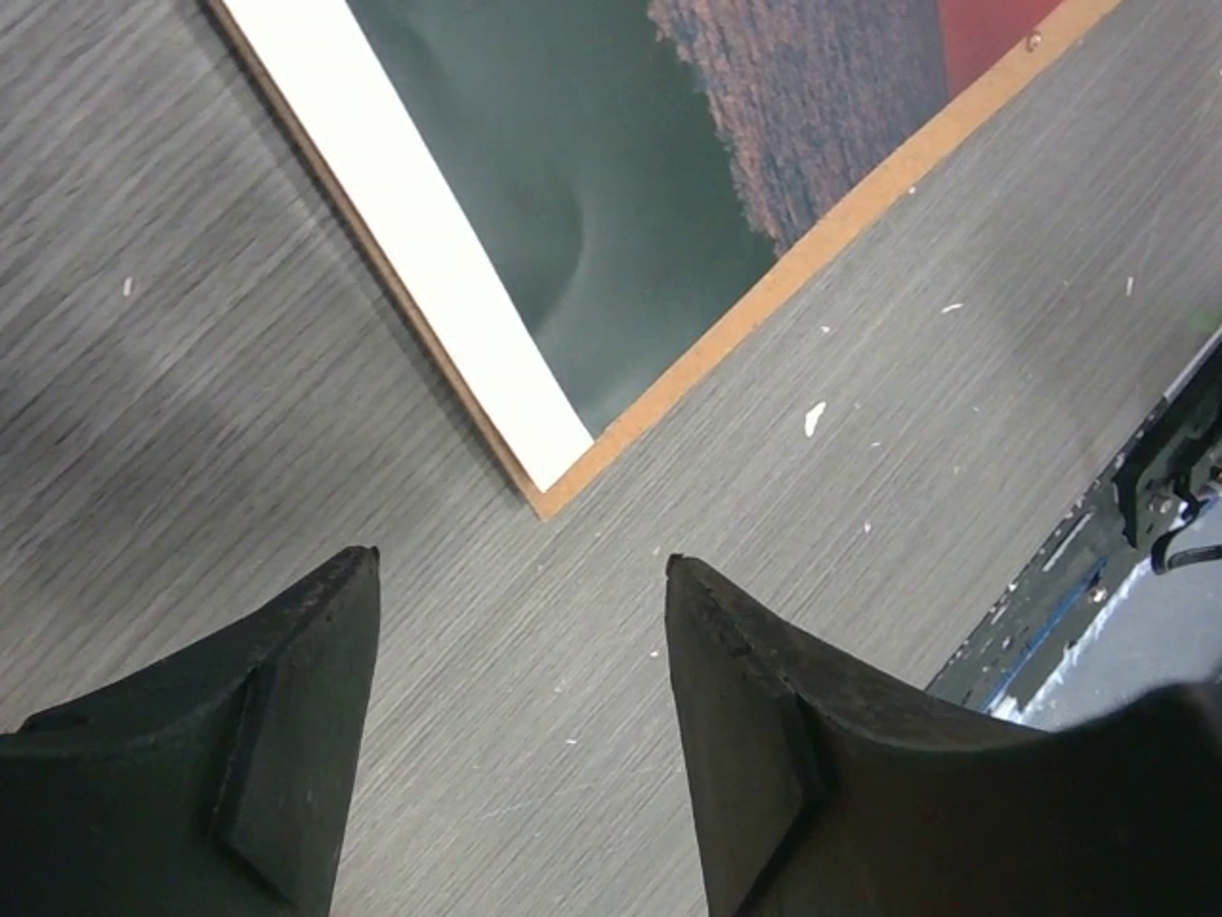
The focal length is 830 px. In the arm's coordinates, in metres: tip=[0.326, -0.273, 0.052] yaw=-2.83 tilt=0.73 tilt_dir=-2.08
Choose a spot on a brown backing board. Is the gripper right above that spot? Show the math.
Brown backing board: at (1018, 65)
Where the gripper would land: (432, 494)
Offset right in the picture ≈ 0.177 m
Offset up in the picture ≈ 0.088 m
Picture right, in the arm's axes = (cos(yaw), sin(yaw)) = (cos(-2.83), sin(-2.83)) = (-0.952, -0.307)
Picture up, in the arm's axes = (-sin(yaw), cos(yaw)) = (0.307, -0.952)
Move = offset right × picture right + offset up × picture up = 0.177 × (-0.952, -0.307) + 0.088 × (0.307, -0.952) = (-0.141, -0.138) m
Target = tip + move = (0.326, -0.273) + (-0.141, -0.138) = (0.185, -0.411) m
Length of the move = √((-0.141)² + (-0.138)²) = 0.197 m
Lined up (within 0.02 m)? 0.197 ≥ 0.02, so no
